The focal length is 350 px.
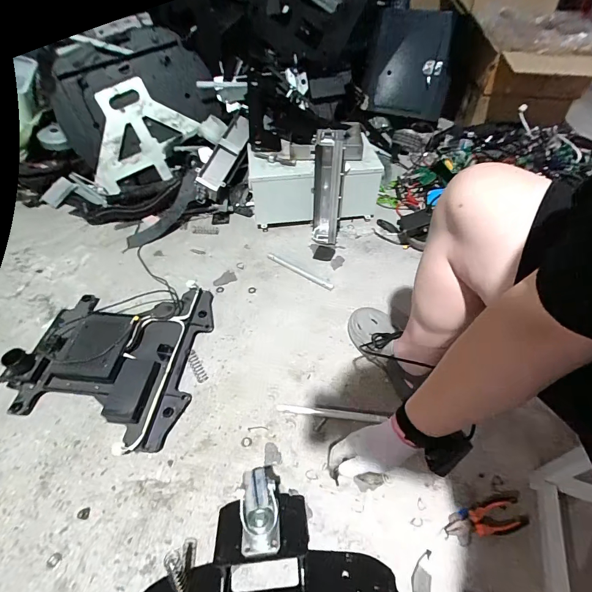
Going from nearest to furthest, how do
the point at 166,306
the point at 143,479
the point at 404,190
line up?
the point at 143,479 < the point at 166,306 < the point at 404,190

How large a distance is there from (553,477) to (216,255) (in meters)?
1.017

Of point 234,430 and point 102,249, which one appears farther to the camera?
point 102,249

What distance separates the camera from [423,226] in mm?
1074

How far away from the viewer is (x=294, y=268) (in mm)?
1109

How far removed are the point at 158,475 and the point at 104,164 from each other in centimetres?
104.5

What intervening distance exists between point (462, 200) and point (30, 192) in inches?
59.41

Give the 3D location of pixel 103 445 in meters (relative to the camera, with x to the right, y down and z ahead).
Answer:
(-0.429, 0.334, 0.771)

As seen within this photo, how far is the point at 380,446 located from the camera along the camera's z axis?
526mm

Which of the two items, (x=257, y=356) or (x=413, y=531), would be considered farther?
(x=257, y=356)

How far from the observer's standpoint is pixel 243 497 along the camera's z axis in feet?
2.002

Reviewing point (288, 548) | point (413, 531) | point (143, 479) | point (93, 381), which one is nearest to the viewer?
point (288, 548)

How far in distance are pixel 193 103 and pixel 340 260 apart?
0.754 meters

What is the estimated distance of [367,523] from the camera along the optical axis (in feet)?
2.206

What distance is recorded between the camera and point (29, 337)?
3.100 feet

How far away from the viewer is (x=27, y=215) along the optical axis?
4.200 ft

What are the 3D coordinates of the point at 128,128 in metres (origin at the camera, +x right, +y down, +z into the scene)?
(-0.580, -0.580, 1.194)

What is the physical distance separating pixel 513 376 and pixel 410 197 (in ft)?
3.346

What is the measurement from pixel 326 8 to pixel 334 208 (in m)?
0.708

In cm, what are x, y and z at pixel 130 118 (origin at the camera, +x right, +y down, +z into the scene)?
(-56.7, -60.7, 118.5)

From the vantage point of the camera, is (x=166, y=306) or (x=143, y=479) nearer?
(x=143, y=479)

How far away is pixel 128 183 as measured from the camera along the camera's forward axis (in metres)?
1.265

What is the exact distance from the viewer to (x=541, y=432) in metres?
0.751
